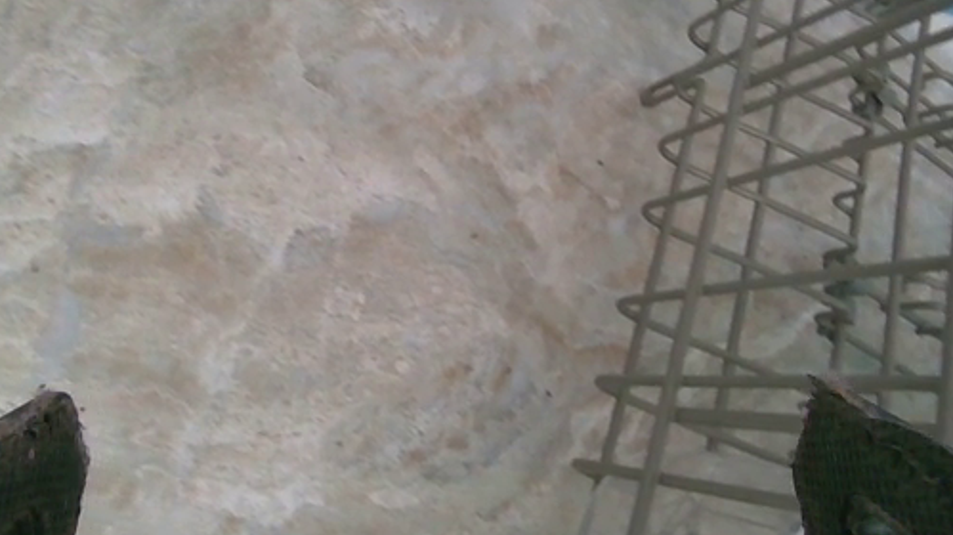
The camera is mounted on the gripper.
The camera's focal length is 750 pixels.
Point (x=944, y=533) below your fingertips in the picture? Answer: Yes.
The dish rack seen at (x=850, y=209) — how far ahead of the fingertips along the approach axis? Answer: It's 27.5 centimetres.
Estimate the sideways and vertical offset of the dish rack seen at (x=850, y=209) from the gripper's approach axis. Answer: Move the gripper 22.2 centimetres to the right and 12.7 centimetres down.
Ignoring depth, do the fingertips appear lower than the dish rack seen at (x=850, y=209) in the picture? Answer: Yes.
